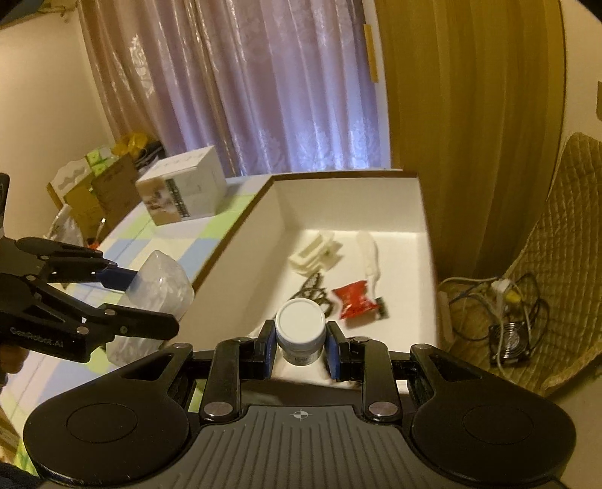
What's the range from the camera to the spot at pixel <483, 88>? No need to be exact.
462 millimeters
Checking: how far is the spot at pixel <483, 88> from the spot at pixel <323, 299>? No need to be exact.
606 millimeters
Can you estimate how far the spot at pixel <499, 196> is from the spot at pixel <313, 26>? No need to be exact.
1185 millimeters
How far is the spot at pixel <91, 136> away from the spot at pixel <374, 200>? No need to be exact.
2178 millimeters
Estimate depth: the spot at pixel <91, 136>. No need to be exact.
1534 millimeters
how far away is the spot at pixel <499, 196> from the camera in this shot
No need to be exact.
633 millimeters
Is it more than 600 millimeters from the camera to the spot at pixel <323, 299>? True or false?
False
